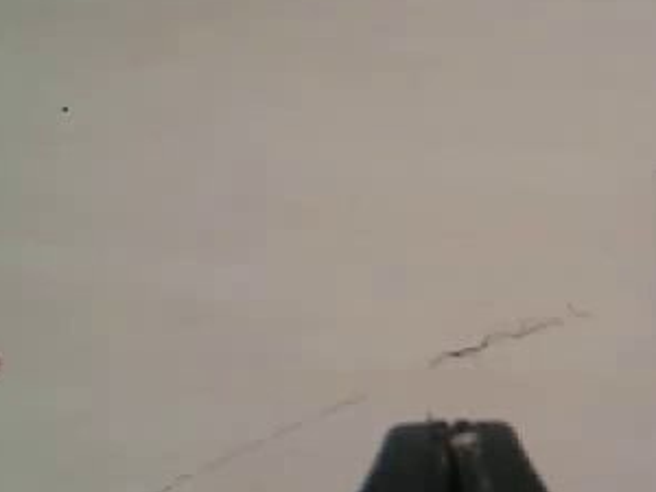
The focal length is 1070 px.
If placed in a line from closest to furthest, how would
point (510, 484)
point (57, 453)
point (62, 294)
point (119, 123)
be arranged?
point (510, 484) → point (57, 453) → point (62, 294) → point (119, 123)

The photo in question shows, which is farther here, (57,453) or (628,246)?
(628,246)

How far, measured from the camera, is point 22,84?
21.53 inches

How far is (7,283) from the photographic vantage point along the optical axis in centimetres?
42.4

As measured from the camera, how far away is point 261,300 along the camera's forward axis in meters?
0.409

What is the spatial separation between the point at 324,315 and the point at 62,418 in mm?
96

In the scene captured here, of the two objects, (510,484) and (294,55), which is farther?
(294,55)

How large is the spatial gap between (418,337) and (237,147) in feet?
0.498

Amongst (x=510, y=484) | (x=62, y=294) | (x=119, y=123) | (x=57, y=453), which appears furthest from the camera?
(x=119, y=123)

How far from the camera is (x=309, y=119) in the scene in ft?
1.690

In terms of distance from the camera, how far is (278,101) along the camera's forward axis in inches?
20.83

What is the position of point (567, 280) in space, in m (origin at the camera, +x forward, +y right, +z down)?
(0.411, 0.093, 0.014)

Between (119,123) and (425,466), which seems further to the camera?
(119,123)

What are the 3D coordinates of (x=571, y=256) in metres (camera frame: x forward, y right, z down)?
(0.423, 0.097, 0.004)

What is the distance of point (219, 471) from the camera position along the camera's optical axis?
345 mm

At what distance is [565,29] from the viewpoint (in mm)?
587

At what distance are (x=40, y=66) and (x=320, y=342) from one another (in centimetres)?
25.5

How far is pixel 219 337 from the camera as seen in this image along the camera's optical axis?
1.295ft

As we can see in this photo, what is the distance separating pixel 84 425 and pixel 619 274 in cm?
20.4

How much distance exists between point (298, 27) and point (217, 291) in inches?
8.97

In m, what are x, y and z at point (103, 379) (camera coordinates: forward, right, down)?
(0.380, -0.076, 0.045)

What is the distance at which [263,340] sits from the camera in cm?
39.2
